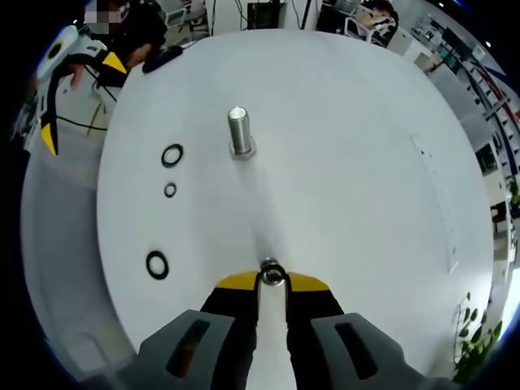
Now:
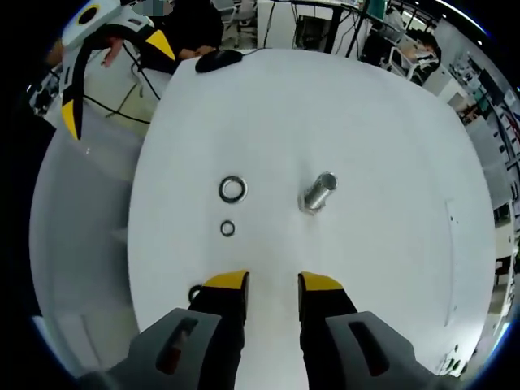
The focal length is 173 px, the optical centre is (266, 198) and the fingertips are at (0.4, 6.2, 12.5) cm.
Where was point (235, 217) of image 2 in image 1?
[176, 178]
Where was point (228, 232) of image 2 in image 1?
[171, 193]
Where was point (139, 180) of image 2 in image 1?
[102, 180]
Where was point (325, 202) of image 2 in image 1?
[256, 147]
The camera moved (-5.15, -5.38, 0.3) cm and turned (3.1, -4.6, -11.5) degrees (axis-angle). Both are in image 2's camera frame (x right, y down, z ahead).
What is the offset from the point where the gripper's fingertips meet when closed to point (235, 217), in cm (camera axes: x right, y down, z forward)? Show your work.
Same point in image 1: (176, 178)
Lens distortion: too large to triangulate
Depth by eye ~ 19.4 cm
Right of the camera = (x - centre x) * depth / focal length = (235 - 266) * 19.4 / 173 = -3.5 cm
Down from the camera = (y - centre y) * depth / focal length = (217 - 198) * 19.4 / 173 = 2.1 cm
From the fingertips = (right, down, depth) - fingertips = (-3.5, 2.1, 19.4) - (0.4, 6.2, 12.5) = (-3.9, -4.1, 6.9) cm
Between the fingers? no
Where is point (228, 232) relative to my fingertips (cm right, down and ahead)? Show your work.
Same point in image 1: (171, 193)
Lens distortion: too large to triangulate
Depth by eye ~ 18.9 cm
Right of the camera ~ -4.3 cm
Down from the camera ~ 3.8 cm
From the fingertips = (right, down, depth) - fingertips = (-4.3, 3.8, 18.9) - (0.4, 6.2, 12.5) = (-4.7, -2.4, 6.4) cm
Between the fingers? no
